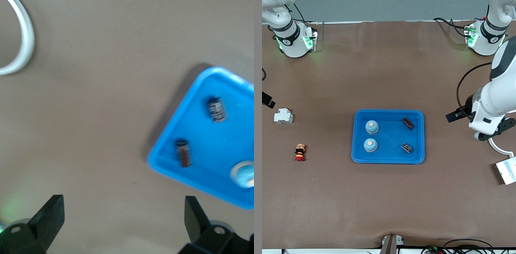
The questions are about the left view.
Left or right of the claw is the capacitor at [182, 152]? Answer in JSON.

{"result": "right"}

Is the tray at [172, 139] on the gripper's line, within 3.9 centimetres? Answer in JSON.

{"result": false}

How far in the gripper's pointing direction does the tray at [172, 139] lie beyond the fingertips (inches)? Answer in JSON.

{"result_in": 12.5}

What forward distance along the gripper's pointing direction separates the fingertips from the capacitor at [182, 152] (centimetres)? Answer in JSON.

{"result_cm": 29.7}

